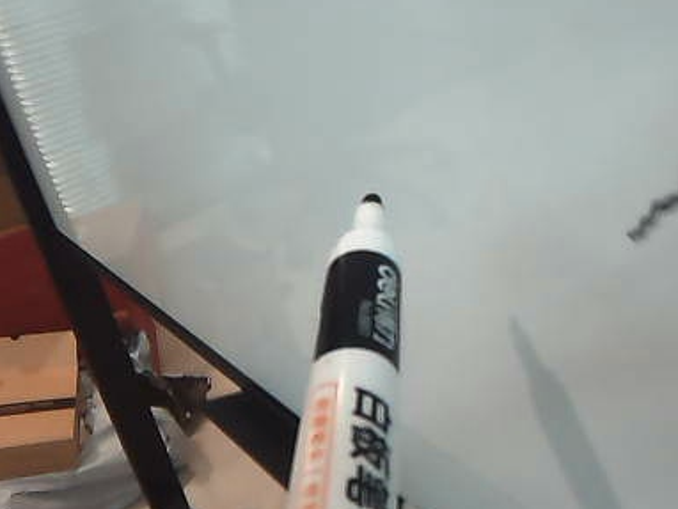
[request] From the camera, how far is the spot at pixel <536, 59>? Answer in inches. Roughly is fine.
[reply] The spot at pixel <536, 59> sits about 8 inches away.
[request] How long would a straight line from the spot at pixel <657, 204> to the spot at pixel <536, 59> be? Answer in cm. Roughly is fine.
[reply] Roughly 5 centimetres.
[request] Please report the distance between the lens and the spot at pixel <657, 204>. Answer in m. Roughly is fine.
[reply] That's 0.20 metres.
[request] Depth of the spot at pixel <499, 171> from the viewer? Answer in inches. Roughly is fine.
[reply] Estimated at 10 inches.
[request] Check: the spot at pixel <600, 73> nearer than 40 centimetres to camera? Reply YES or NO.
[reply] YES
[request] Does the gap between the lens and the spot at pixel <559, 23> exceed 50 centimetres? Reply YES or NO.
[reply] NO
